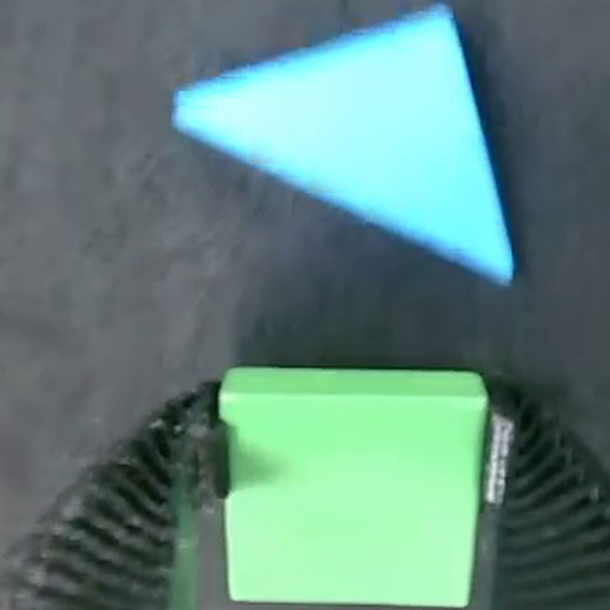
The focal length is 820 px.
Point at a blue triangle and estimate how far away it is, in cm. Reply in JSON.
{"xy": [357, 137], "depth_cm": 10.2}
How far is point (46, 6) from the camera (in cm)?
10.4
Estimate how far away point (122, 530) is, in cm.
9.5
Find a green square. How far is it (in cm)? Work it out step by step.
Position in the image: (352, 501)
Endpoints: (228, 484), (481, 490)
Apparent size = √((481 − 228)² + (490 − 484)²) = 253 px
Actual size ≈ 3.7 cm
Depth = focal length × actual size ÷ apparent size = 820 × 3.7 ÷ 253 = 12.0 cm
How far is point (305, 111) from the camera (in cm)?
10.1
